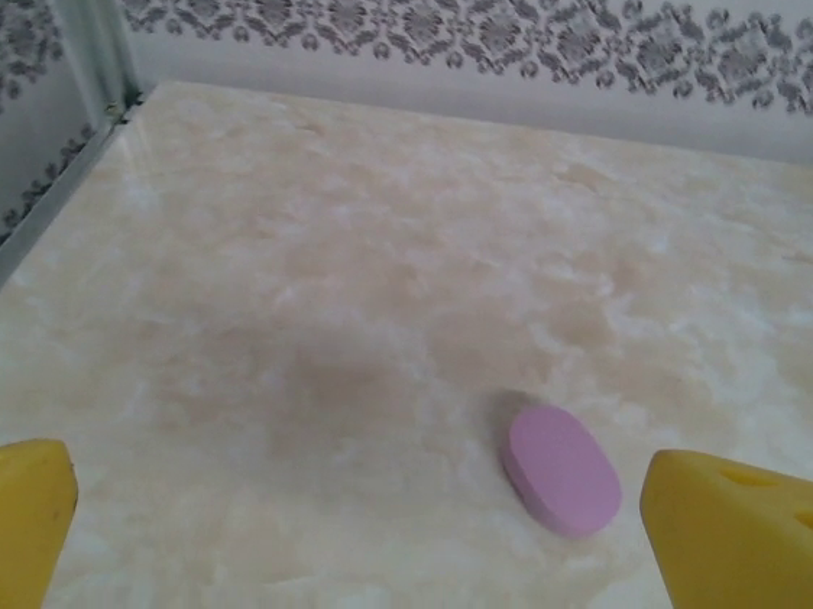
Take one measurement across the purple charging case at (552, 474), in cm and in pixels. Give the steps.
True size: about 4.4 cm
Edges: (519, 498), (596, 444)
Apparent size = sqrt((596 - 519)^2 + (498 - 444)^2) = 94 px
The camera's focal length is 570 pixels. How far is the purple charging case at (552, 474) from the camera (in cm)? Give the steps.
Depth = focal length * true size / apparent size = 570 * 4.4 / 94 = 26.7 cm
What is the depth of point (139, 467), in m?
0.279
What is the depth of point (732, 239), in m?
0.394
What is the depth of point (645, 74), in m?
0.440
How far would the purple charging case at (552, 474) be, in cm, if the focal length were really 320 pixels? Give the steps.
Depth = focal length * true size / apparent size = 320 * 4.4 / 94 = 15.0 cm
